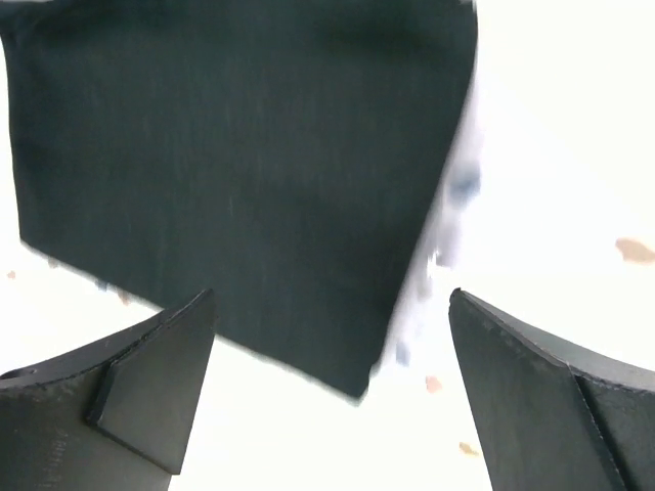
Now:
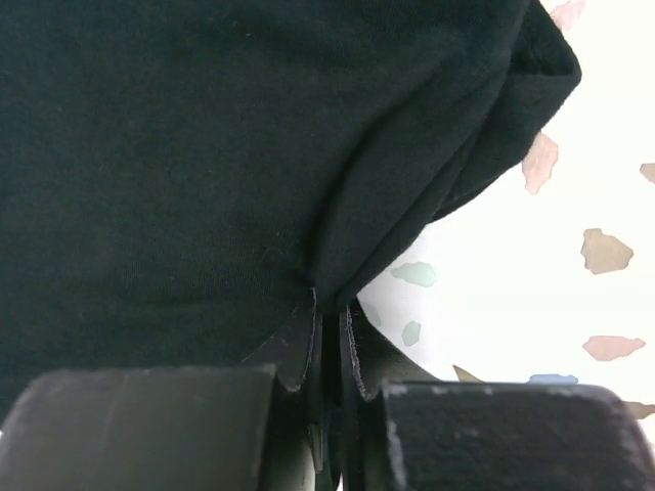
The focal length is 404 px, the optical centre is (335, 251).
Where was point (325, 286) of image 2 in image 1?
moved
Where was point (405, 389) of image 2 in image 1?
on the gripper
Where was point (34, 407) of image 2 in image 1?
on the gripper
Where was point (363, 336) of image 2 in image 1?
on the gripper
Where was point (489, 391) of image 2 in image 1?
on the gripper
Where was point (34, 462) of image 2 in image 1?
on the gripper
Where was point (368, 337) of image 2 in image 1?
on the gripper
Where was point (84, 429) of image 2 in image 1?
on the gripper
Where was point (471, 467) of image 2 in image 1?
on the gripper
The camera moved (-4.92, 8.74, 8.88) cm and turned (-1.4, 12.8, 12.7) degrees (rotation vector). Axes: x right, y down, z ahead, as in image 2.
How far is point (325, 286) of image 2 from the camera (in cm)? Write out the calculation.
In image 1: it moved, so can't triangulate
Depth by eye ≈ 12.8 cm
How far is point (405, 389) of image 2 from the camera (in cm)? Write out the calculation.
In image 1: it moves with the camera, so can't triangulate
Depth by eye ≈ 3.4 cm
